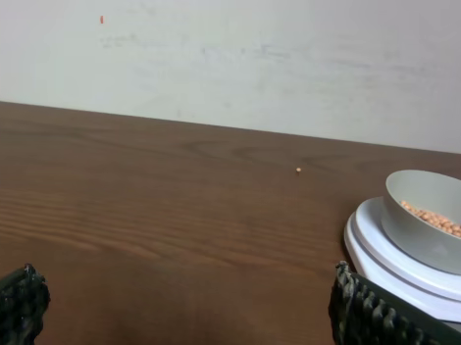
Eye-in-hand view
Which ways, and how much each, should the gripper shift so its fingertips land on the scale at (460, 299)? In cm, please.
=> Should be 23.2 centimetres right, 14.2 centimetres down and 12.8 centimetres forward.
what depth is the bowl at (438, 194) at
In cm, please.
=> 34.3 centimetres from the camera.
Relative to the gripper, is the bowl on the left?
=> No
